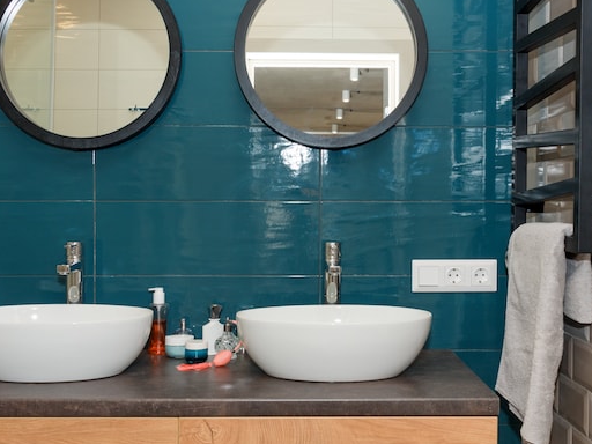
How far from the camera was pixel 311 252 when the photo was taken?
6.75 feet

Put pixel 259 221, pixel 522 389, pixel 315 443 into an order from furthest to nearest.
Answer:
1. pixel 259 221
2. pixel 522 389
3. pixel 315 443

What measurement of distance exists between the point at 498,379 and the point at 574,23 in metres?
0.93

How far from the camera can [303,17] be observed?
206 cm

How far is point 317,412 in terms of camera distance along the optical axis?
1.47 meters

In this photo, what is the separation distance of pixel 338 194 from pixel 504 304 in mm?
579

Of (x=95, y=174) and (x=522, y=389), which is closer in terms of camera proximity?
(x=522, y=389)

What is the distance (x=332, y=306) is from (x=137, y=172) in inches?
26.7

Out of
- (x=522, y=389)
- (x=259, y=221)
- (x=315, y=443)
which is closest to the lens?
(x=315, y=443)

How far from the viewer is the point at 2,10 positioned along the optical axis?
206 cm

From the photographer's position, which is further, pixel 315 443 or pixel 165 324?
pixel 165 324

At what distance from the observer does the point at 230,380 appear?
163cm

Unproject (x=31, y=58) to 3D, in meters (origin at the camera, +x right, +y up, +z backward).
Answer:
(-0.74, 0.46, -2.08)

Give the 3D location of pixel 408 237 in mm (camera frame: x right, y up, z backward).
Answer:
(326, -45, -2054)

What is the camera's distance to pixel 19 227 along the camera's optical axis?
2.08m

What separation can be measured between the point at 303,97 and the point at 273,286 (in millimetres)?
545

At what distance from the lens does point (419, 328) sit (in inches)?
63.4

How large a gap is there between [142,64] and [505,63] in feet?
3.41

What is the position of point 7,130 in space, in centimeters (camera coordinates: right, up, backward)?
(-82, 26, -209)

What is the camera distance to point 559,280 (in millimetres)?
1562

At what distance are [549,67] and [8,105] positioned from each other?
1.49 metres

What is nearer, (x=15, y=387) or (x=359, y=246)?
(x=15, y=387)

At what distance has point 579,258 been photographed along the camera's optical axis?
1597 millimetres
